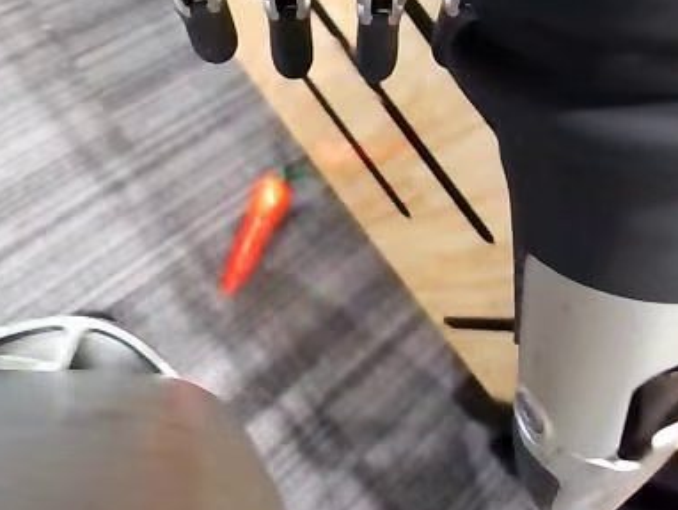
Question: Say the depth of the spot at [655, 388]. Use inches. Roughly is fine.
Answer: 3in.

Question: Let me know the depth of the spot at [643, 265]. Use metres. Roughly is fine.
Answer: 0.06m.

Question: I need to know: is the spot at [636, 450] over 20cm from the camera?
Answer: Nope.

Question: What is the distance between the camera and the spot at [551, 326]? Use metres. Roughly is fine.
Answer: 0.08m.

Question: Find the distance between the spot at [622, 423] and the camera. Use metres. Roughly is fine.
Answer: 0.09m.

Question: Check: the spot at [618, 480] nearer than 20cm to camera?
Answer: Yep.

